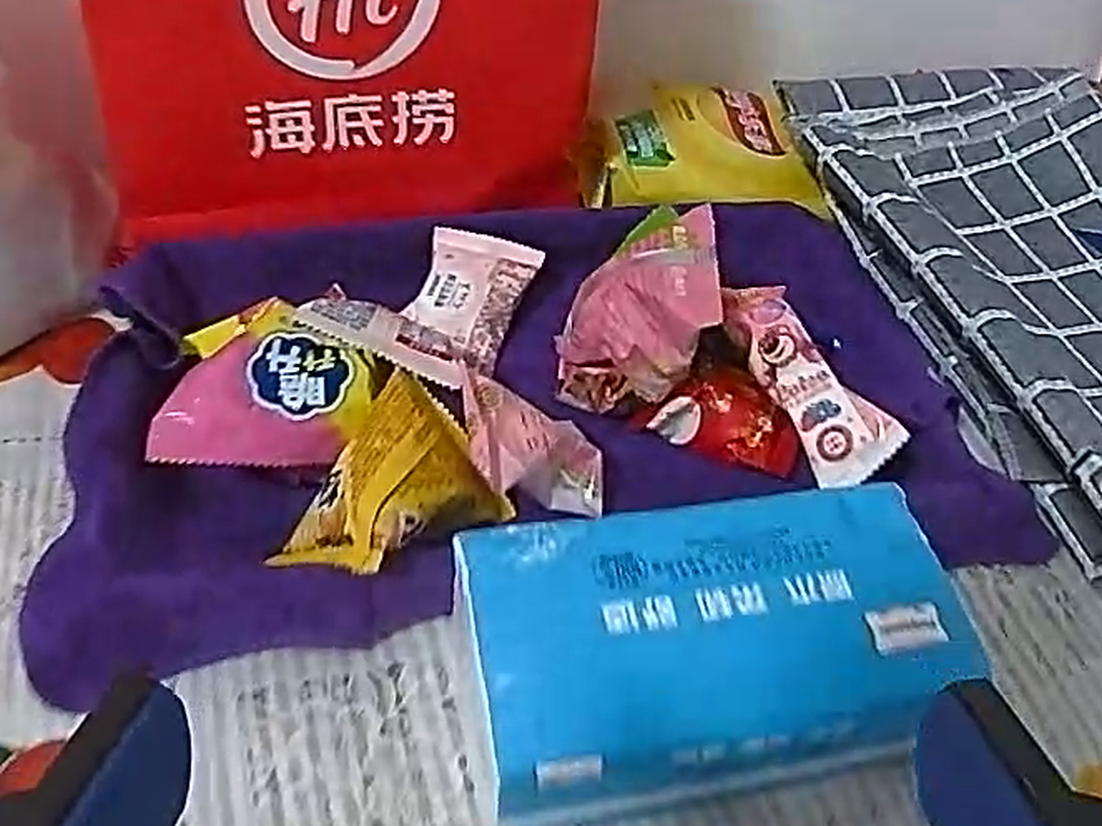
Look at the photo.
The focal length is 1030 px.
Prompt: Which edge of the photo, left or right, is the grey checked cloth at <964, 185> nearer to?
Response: right

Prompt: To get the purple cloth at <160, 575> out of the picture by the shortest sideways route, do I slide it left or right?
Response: left

